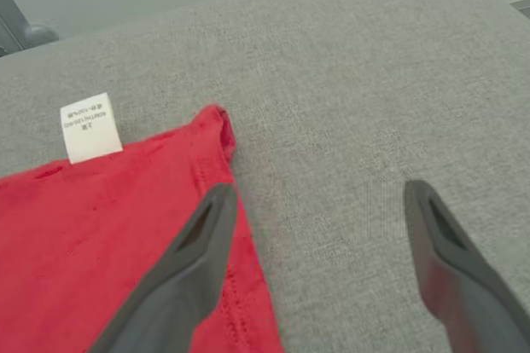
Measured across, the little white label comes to 1.1 in.
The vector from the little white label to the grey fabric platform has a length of 7.4 in.
